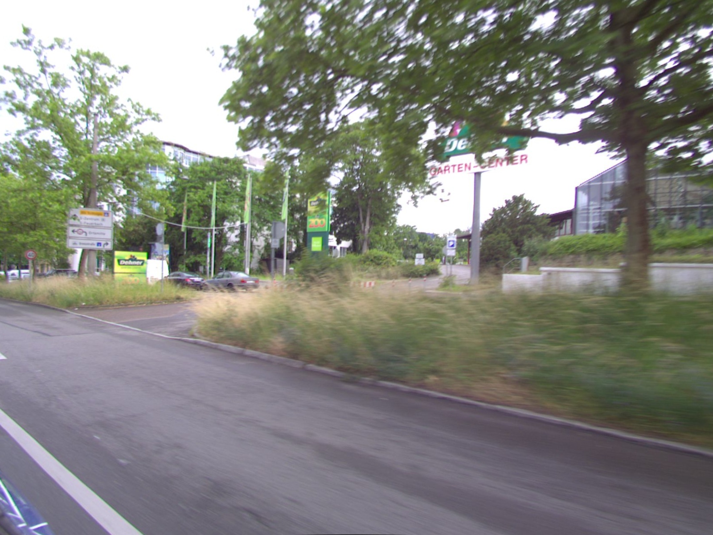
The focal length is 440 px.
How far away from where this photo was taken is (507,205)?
3401 centimetres

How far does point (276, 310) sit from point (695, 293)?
756 centimetres

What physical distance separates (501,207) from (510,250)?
5641mm

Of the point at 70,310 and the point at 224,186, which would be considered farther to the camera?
the point at 224,186

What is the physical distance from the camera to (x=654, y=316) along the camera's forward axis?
6.05 m

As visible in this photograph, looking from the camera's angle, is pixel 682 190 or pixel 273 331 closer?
pixel 273 331

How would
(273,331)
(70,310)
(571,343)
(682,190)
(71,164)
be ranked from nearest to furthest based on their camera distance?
(571,343), (273,331), (70,310), (71,164), (682,190)

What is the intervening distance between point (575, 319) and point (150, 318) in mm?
13906

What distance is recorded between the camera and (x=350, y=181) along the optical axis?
50.8m

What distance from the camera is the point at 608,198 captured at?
23.9 m

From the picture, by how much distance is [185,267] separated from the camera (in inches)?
1702

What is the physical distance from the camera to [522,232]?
1270 inches

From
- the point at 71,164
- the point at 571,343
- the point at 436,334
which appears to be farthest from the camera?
the point at 71,164

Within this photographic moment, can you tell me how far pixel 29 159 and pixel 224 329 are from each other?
24.2 metres

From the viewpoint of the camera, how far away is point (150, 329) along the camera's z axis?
1283 cm

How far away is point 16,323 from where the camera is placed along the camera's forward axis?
48.5 ft

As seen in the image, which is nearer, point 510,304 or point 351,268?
point 510,304

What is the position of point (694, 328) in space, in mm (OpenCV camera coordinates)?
(4398, 771, 5812)

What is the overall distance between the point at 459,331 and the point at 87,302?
19572 mm

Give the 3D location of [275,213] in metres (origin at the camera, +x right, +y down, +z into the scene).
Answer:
(-9.02, -5.78, 49.17)

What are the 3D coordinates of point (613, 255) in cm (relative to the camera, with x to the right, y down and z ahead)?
(1263, -58, 2190)

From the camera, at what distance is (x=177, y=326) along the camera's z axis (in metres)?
13.4

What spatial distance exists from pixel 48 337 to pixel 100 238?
1340 cm
